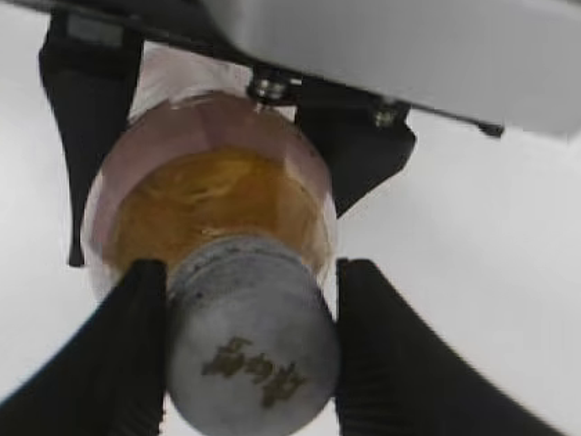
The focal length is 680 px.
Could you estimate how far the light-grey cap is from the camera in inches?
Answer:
4.2
